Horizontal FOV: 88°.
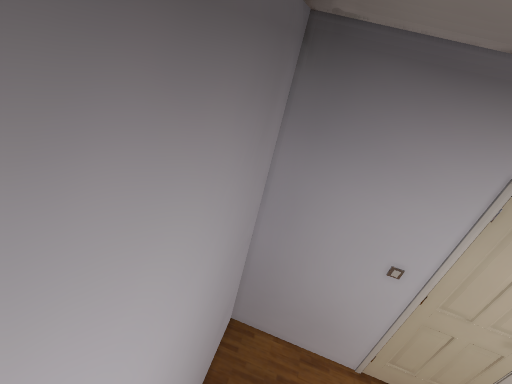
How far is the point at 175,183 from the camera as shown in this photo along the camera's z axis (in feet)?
1.630

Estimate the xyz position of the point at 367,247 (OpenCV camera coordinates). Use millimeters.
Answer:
(740, 368, 1757)

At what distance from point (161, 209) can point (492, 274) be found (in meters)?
2.007

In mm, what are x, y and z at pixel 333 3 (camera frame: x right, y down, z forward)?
(272, -662, 929)

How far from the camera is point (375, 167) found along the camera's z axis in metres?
1.503

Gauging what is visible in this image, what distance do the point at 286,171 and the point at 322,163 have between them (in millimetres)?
228

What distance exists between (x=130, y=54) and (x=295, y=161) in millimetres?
1390

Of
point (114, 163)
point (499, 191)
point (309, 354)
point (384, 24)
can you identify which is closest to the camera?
point (114, 163)

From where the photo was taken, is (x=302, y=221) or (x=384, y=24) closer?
(x=384, y=24)

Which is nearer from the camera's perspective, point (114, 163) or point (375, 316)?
point (114, 163)

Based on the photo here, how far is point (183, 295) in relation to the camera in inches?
30.95

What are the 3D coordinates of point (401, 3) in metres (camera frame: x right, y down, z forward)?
(0.367, -0.476, 0.668)

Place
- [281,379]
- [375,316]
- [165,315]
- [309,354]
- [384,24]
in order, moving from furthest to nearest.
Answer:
[309,354], [281,379], [375,316], [384,24], [165,315]

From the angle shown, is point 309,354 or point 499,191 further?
point 309,354

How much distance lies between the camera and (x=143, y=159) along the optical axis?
376mm

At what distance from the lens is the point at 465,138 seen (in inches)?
51.65

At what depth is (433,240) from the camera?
1.602 metres

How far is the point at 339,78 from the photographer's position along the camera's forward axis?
1.352 metres

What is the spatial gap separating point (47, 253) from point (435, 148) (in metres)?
1.612

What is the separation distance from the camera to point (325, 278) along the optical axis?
198.4 centimetres

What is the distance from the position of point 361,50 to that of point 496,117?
2.302 feet

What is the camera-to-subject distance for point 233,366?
219.4cm

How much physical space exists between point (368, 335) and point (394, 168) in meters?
1.444
